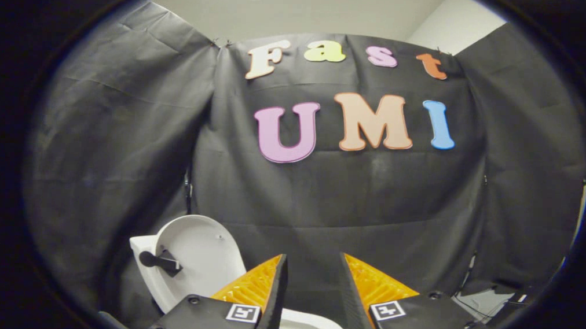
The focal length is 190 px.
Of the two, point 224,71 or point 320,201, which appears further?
point 224,71

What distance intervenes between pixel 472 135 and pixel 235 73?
4.589ft

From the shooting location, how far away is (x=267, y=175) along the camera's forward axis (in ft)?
2.64

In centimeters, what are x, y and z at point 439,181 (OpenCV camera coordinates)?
(66.7, 7.1, 68.1)

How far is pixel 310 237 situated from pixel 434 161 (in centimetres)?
69.0

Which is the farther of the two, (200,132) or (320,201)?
(200,132)

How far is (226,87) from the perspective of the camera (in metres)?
0.92

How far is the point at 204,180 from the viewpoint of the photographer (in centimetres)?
83.3

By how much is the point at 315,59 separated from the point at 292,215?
88.2 centimetres

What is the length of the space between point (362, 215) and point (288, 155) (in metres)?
0.42

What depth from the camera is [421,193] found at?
68.9 cm

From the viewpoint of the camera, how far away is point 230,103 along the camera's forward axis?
0.91m

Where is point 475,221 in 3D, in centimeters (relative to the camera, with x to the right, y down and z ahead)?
(92.7, 30.8, 58.8)

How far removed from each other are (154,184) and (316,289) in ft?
2.83

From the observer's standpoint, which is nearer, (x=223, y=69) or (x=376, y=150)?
(x=376, y=150)

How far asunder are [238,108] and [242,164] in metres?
0.33

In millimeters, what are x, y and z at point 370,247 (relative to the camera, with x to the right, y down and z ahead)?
(323, 402, 679)

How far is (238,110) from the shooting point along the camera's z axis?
0.89 m

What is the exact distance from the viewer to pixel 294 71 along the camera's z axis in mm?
844

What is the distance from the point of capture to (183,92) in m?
0.77

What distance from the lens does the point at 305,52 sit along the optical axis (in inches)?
33.85
